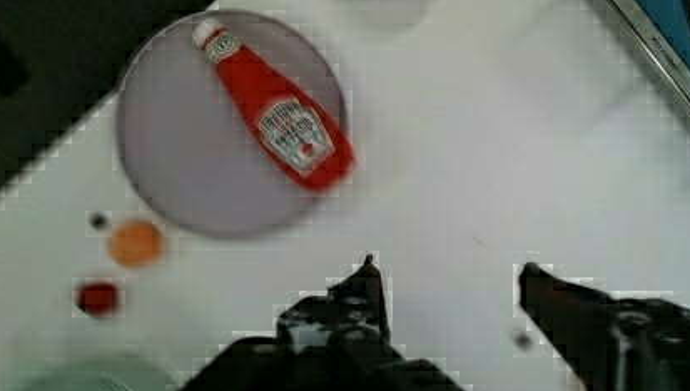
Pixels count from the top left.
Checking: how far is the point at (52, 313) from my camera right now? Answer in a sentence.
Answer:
The distance from the camera to the point at (52, 313) is 57.3 centimeters.
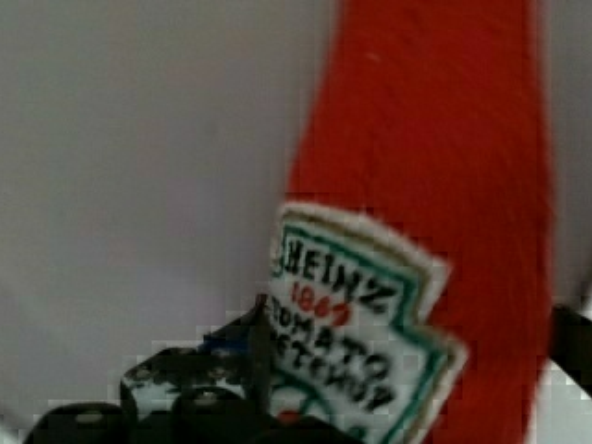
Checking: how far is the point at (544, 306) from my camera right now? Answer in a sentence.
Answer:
The distance from the camera to the point at (544, 306) is 16.8 centimeters.
